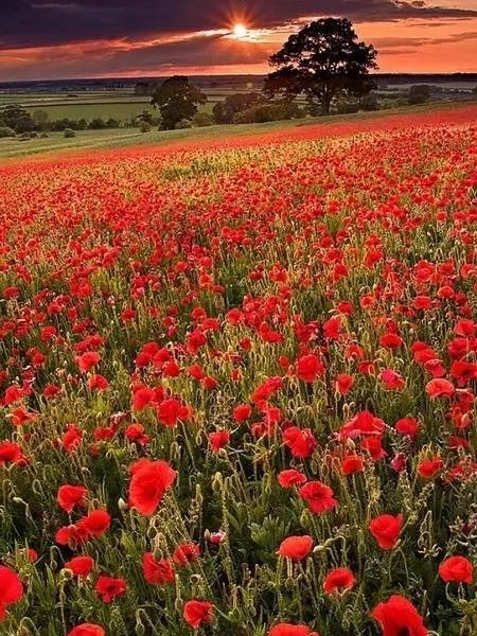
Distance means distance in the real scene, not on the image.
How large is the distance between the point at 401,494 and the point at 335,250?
110 inches

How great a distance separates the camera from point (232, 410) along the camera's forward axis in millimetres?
4078

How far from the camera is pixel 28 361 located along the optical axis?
5922mm

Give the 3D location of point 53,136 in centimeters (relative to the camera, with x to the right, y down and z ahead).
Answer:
(-1677, -1648, 6731)

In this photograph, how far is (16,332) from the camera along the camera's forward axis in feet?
19.4

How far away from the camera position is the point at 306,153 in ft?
63.7

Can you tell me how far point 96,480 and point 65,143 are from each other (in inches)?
1937

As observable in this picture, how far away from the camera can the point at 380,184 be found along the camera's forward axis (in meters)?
9.55

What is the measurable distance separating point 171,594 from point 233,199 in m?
7.35

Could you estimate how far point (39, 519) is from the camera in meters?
3.54

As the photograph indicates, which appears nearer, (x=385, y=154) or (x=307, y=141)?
(x=385, y=154)

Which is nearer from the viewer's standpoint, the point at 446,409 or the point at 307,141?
the point at 446,409

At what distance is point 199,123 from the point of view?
72375mm

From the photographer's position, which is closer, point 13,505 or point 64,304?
point 13,505

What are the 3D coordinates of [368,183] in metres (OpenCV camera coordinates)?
(1.71, -1.76, 9.76)

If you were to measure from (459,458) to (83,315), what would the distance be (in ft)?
14.0

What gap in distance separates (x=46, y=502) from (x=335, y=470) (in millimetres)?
1453

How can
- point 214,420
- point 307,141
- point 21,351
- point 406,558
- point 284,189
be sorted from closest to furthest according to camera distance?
point 406,558 → point 214,420 → point 21,351 → point 284,189 → point 307,141

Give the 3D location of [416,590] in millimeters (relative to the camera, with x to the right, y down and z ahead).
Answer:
(639, 983, 2674)

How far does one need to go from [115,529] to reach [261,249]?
4.70m

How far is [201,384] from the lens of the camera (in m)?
4.17

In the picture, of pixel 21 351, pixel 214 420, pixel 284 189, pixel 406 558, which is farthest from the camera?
pixel 284 189

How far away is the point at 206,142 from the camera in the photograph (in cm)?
3356
